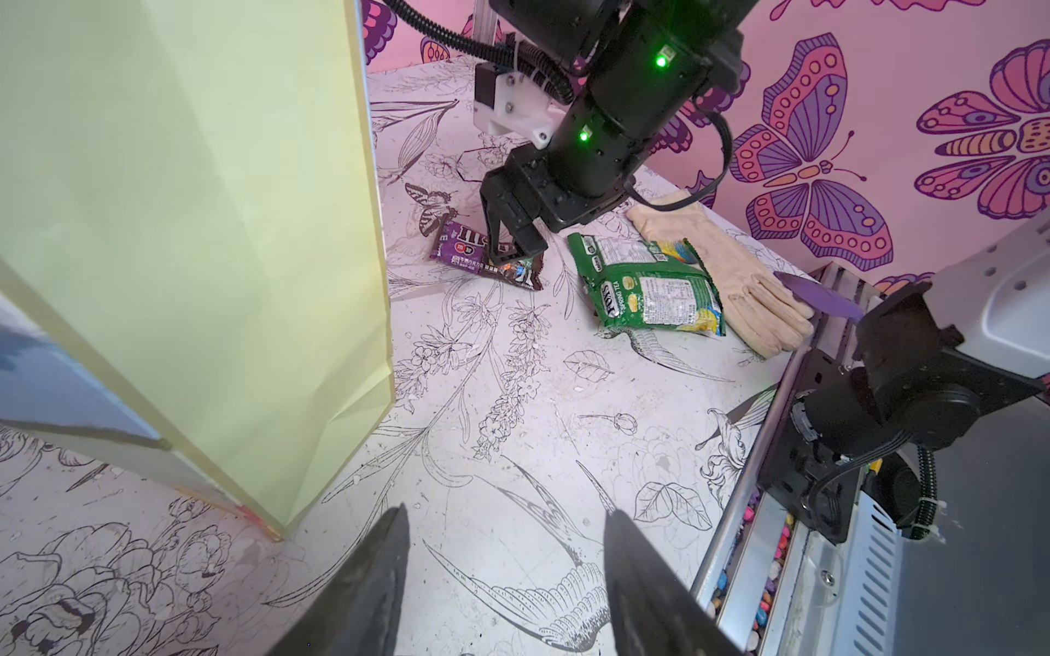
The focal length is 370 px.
Robot gripper fingers open to 8.8 cm: is the crinkly green-and-yellow packet too wide to fit between them? Write 1 for yes and 0 for no.
1
Tell me: right or left, which way does the pale glove have to move to be centred across the width of the photo?
left
Looking through the camera, how would the pale glove at (763, 312) have to move, left/right, up/down and forward/back, to end up at the crinkly green-and-yellow packet at (647, 290)? Report lengths in centimeters. Count right and up and forward as positive.
-16.2, +2.1, -5.6
